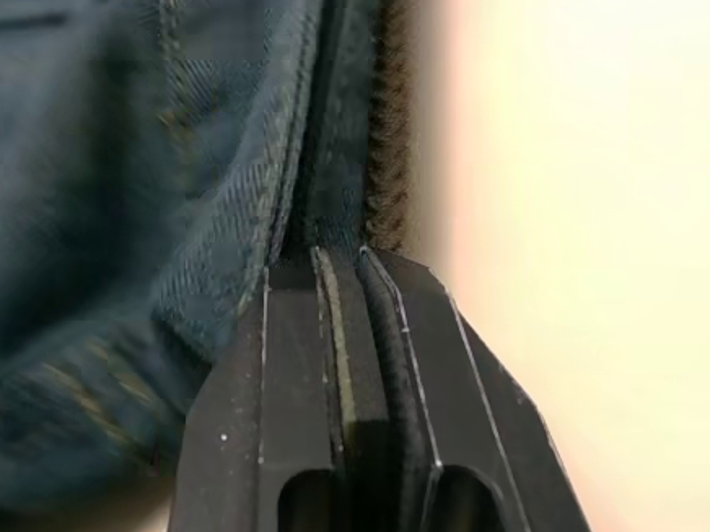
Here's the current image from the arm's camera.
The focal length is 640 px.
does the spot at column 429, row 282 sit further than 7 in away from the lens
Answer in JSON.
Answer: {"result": false}
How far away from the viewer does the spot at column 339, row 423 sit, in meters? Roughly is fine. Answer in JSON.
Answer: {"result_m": 0.06}
